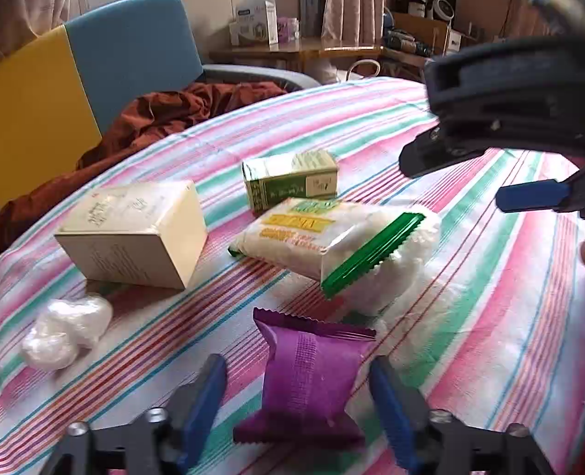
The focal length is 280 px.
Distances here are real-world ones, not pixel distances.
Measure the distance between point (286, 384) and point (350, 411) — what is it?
4.5 cm

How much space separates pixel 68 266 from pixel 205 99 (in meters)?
0.491

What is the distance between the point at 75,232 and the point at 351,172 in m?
0.233

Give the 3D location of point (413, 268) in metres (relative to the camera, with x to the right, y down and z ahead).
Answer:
(0.064, 0.015, 0.140)

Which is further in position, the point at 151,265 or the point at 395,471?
the point at 151,265

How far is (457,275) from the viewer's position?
0.169 metres

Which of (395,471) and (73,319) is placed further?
(73,319)

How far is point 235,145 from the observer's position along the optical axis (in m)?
0.311

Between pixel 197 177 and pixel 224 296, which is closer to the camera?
pixel 224 296

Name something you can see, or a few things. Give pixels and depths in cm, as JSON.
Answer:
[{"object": "yellow-green cracker pack", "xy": [331, 234], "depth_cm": 12.6}, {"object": "cream box", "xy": [135, 234], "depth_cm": 13.9}, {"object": "purple snack packet", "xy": [308, 379], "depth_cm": 9.5}, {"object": "green box", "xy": [292, 178], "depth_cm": 21.1}, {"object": "white plastic-wrapped ball", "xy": [66, 333], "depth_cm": 11.2}]

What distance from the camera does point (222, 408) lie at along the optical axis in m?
0.117

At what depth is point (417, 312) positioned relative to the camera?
15.1 centimetres

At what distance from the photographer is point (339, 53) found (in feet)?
2.741

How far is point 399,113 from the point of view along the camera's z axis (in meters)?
0.391

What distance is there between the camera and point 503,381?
112 mm

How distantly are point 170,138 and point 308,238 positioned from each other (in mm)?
316

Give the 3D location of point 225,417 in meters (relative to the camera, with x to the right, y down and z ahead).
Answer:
(-0.033, 0.085, 0.113)

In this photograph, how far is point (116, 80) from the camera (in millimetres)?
613
